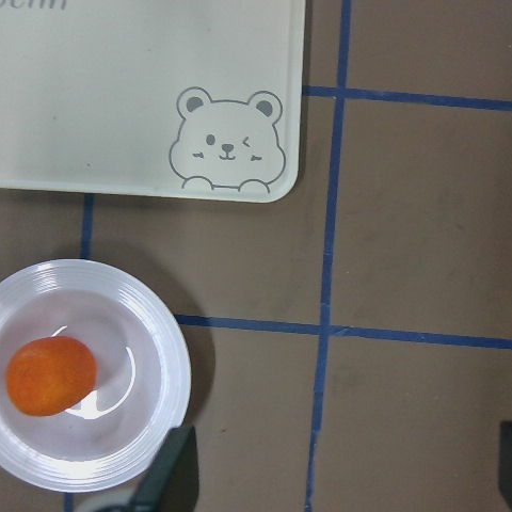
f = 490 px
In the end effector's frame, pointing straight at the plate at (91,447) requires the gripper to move down.
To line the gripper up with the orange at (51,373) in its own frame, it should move 23.9 centimetres left and 7.0 centimetres down.
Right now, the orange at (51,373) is 36.6 centimetres from the gripper tips.
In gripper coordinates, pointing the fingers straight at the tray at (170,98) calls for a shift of 15.2 centimetres left and 18.4 centimetres up.
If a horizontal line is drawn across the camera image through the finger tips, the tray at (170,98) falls above it.
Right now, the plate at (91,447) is 42.2 centimetres from the gripper tips.
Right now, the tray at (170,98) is 42.7 centimetres from the gripper tips.
